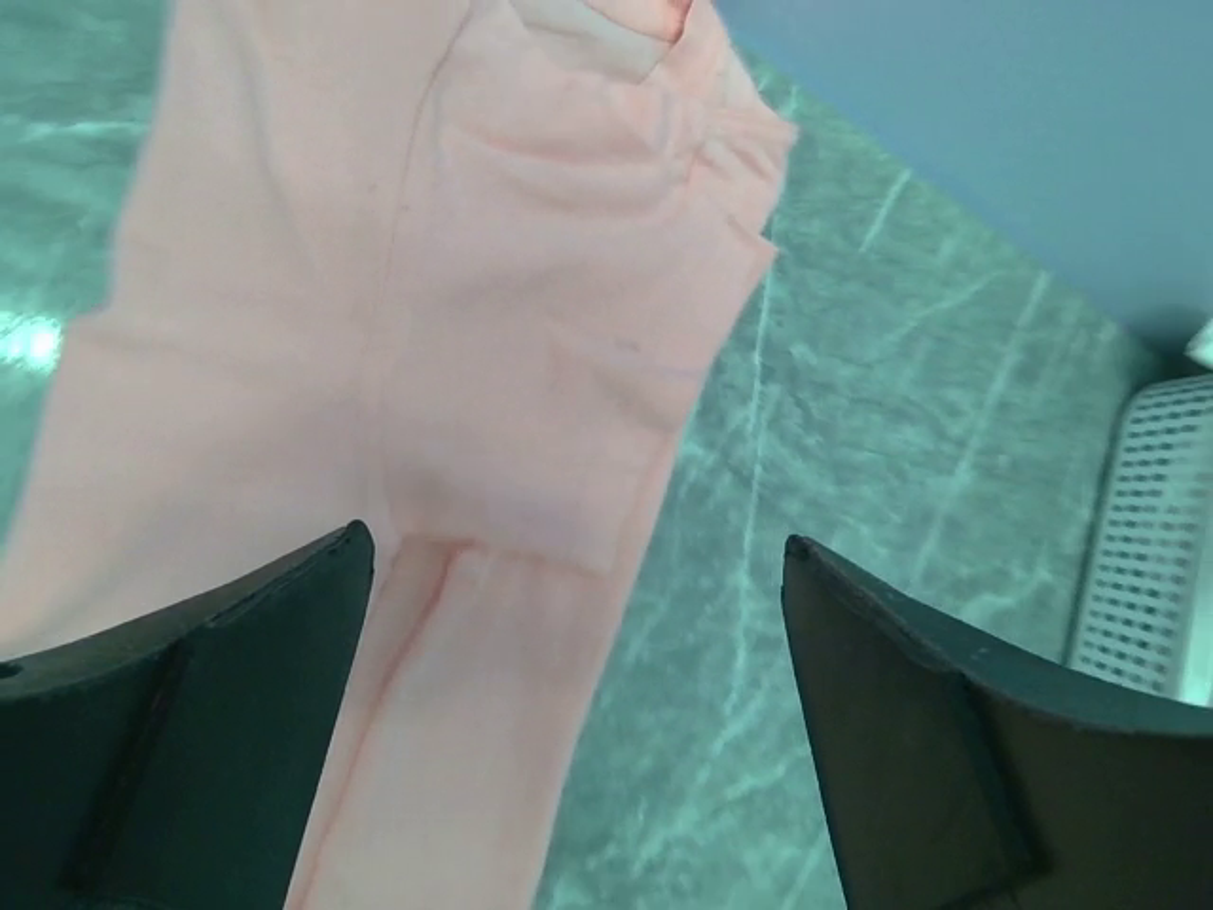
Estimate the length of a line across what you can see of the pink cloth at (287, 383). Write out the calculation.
Physical size: about 23.3 cm
Endpoints: (87, 317), (657, 506)
Size in pixels = sqrt((657 - 87)^2 + (506 - 317)^2) = 601 px
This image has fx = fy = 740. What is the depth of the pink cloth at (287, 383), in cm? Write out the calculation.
Distance from the camera = focal length * physical size / size in pixels = 740 * 23.3 / 601 = 28.7 cm
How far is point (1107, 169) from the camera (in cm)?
38.5
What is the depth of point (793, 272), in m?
0.384
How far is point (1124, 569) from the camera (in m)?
0.514
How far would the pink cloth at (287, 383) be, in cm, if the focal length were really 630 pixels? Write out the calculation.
Distance from the camera = focal length * physical size / size in pixels = 630 * 23.3 / 601 = 24.4 cm
